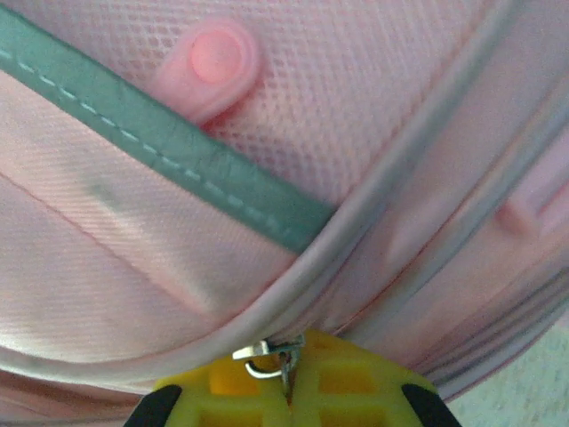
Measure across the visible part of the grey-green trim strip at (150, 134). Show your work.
Actual size ≈ 1.1 cm
Edge pixels: (136, 158), (167, 109)
Size in pixels = √((167 - 136)² + (158 - 109)²) = 58 px
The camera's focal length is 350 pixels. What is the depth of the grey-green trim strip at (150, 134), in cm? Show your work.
Distance from the camera = focal length × actual size / size in pixels = 350 × 1.1 / 58 = 6.6 cm
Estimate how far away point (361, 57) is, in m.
0.070
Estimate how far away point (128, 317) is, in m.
0.073
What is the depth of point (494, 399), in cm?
15.7
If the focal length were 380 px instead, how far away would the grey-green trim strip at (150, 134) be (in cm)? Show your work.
Distance from the camera = focal length × actual size / size in pixels = 380 × 1.1 / 58 = 7.2 cm
